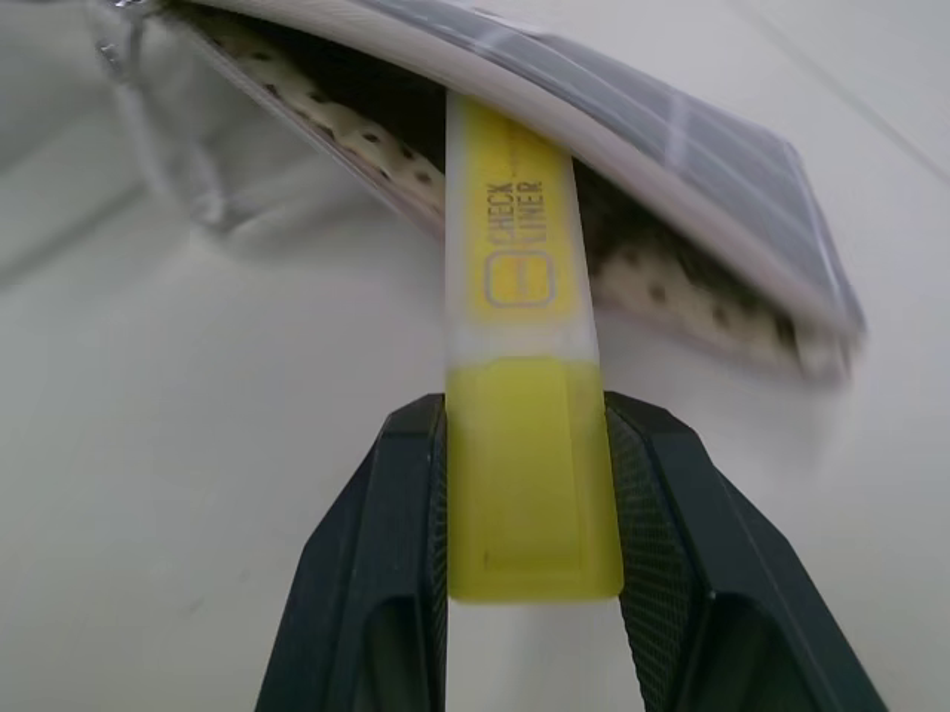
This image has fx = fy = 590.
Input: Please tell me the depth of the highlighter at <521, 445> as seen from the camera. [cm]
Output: 9
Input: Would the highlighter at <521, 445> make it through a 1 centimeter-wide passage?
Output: No.
